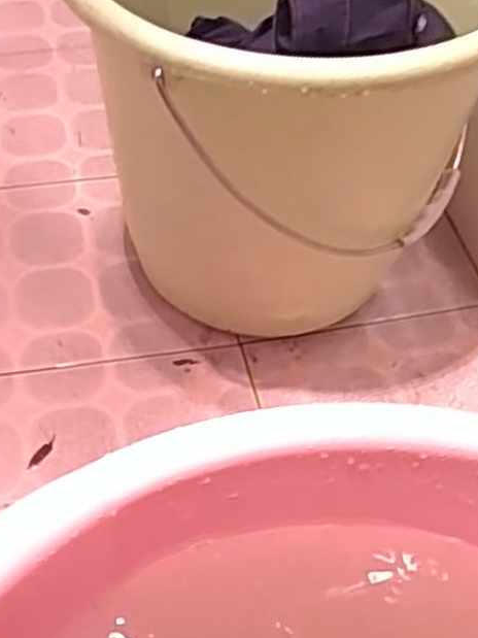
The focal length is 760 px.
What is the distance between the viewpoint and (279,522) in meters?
0.43

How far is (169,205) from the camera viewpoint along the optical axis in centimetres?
58.9

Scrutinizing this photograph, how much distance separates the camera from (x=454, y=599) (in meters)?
0.42

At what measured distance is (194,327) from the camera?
707 mm

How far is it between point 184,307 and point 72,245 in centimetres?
14.3

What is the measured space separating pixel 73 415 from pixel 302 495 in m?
0.28

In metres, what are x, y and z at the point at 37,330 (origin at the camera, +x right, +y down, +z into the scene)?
(-0.187, 0.011, 0.687)

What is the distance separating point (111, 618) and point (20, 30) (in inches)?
32.81

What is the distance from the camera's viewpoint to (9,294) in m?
0.71

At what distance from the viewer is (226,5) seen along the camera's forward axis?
710mm

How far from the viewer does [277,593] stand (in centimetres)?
41.6

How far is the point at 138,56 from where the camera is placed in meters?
0.47

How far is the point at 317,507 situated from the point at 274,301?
0.24 metres

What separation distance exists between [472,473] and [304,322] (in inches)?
11.47

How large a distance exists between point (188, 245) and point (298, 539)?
0.27 metres

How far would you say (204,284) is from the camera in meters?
0.64

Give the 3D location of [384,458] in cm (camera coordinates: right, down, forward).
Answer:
(7.5, 7.5, 40.7)

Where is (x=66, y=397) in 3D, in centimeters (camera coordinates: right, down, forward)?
(-15.1, 6.9, 64.7)
